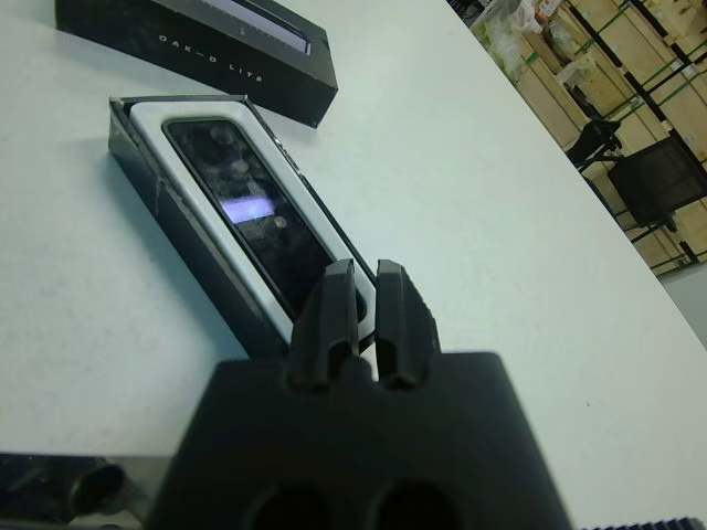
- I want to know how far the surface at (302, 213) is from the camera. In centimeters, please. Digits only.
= 12
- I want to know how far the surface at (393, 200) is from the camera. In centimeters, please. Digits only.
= 19
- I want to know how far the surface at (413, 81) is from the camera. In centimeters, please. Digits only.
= 30
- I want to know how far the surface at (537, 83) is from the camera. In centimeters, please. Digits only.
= 229
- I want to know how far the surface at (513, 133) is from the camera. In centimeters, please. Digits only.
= 40
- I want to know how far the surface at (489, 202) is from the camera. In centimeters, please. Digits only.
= 27
